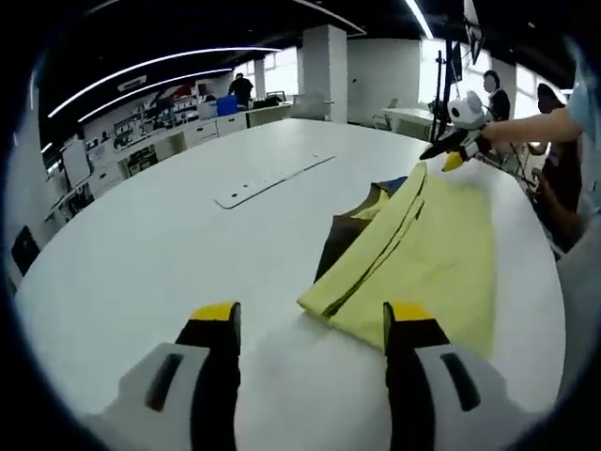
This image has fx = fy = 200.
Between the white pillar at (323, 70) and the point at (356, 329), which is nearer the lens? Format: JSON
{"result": "point at (356, 329)"}
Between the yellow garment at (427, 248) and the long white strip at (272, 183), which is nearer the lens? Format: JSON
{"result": "yellow garment"}
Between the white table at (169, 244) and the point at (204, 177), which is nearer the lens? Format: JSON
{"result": "white table at (169, 244)"}
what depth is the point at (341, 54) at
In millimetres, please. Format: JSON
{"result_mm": 3095}
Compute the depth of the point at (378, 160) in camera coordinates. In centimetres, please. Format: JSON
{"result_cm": 44.4}
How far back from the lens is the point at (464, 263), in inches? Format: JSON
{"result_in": 6.9}
